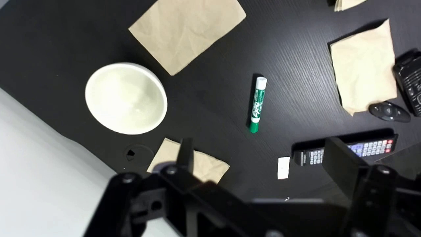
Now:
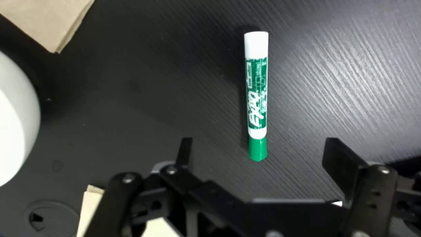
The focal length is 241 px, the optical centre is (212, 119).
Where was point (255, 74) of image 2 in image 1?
[259, 95]
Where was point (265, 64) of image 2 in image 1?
[264, 91]
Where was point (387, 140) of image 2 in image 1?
[313, 128]
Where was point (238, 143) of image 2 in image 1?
[244, 123]
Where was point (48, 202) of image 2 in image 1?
[141, 145]
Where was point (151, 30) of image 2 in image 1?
[217, 71]
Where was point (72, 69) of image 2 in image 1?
[177, 83]
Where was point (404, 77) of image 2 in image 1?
[321, 101]
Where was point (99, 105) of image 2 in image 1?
[184, 100]
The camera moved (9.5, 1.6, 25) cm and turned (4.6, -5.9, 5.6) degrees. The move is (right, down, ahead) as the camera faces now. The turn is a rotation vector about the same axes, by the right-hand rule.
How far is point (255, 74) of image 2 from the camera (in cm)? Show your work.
Match in image 1: (259, 95)
Lens distortion: small
Corrected for the turn = (259, 95) rotated by (-4.6, 5.9, -5.6) degrees = (283, 108)
Disparity in y = 108 - 74 = 34 px
Pixels from centre = 108 - 119 = -11 px
Depth = (focal length · move down - pixels from centre · move ahead) / disparity = (241 · 1.6 - (-11) · 25) / 34 = (385.6 - (-275)) / 34 = 660.6 / 34 = 19.4 cm
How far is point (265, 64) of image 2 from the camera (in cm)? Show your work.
Match in image 1: (264, 91)
Lens distortion: small
Corrected for the turn = (264, 91) rotated by (-4.6, 5.9, -5.6) degrees = (288, 104)
Disparity in y = 104 - 64 = 40 px
Pixels from centre = 104 - 119 = -15 px
Depth = (focal length · move down - pixels from centre · move ahead) / disparity = (241 · 1.6 - (-15) · 25) / 40 = (385.6 - (-375)) / 40 = 760.6 / 40 = 19.0 cm
